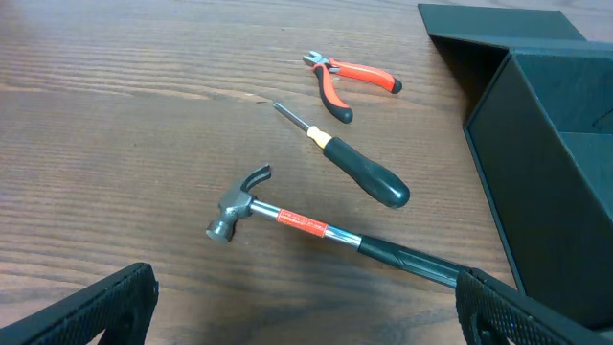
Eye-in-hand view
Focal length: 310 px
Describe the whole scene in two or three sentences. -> Three hand tools are spread out on a brown wood-grain surface: pliers with red and black grips, a screwdriver with a dark handle, and a claw hammer with a red band on its shaft. A dark green open box stands along the right side. Black gripper tips poke in at the two bottom corners.
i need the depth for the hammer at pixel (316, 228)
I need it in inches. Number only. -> 8.3
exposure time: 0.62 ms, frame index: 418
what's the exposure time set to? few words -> 0.62 ms
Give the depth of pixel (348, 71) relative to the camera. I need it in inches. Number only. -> 12.6
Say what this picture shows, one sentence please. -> A claw hammer, a screwdriver and a pair of pliers lie on a wooden surface next to a dark green box.
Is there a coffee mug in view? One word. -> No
